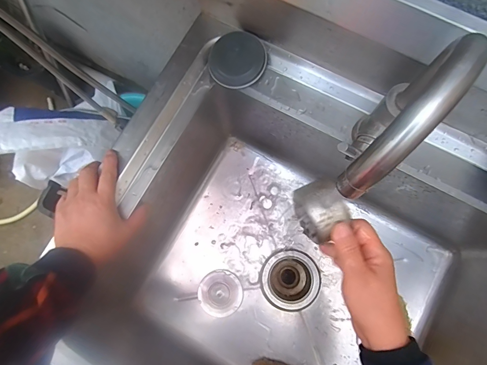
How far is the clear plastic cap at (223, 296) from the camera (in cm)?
60.3
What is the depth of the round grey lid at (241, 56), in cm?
45.3
